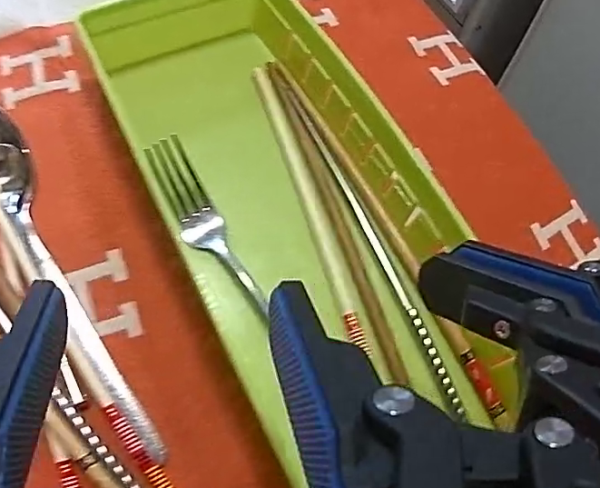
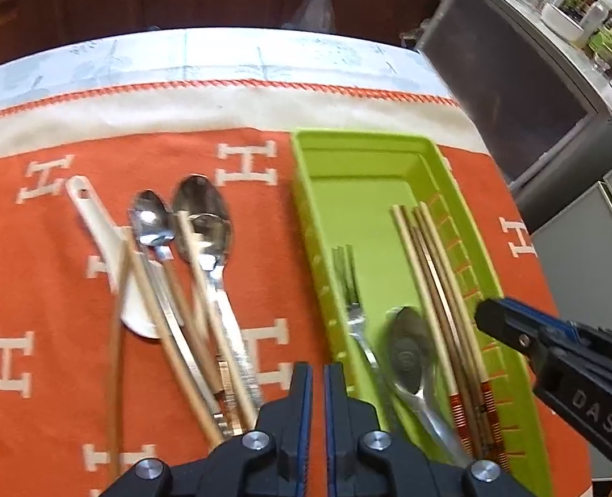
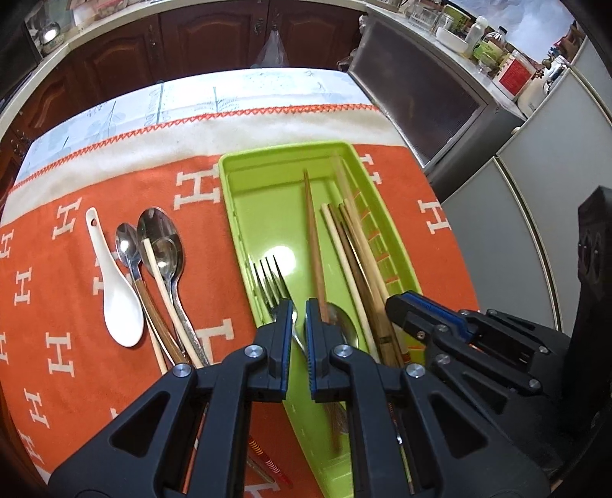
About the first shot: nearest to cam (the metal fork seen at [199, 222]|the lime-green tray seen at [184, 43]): the metal fork
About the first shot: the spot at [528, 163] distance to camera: 327 mm
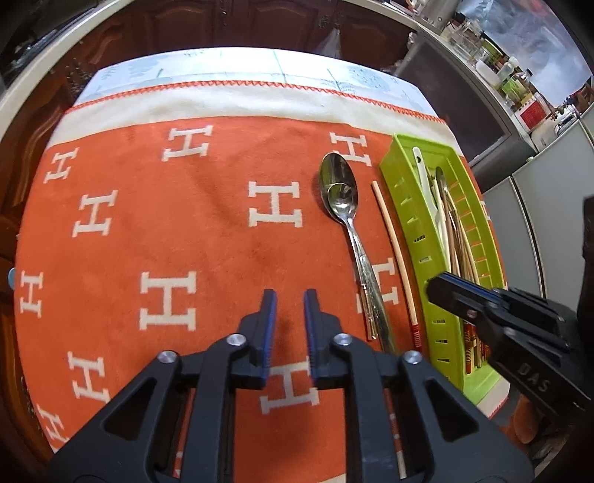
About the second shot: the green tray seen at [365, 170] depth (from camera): 280 mm
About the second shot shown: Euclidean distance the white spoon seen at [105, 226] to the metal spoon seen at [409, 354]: 213 mm
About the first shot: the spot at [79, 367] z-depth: 221 mm
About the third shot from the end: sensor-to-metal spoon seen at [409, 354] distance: 210 mm
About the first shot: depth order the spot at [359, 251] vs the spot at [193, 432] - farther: the spot at [359, 251]
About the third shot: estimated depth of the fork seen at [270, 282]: 181 mm
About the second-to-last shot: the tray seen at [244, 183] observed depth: 204 mm
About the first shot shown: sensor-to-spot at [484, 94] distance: 345 mm
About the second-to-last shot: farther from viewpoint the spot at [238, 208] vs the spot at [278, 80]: the spot at [278, 80]
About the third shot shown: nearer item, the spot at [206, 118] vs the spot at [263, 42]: the spot at [206, 118]
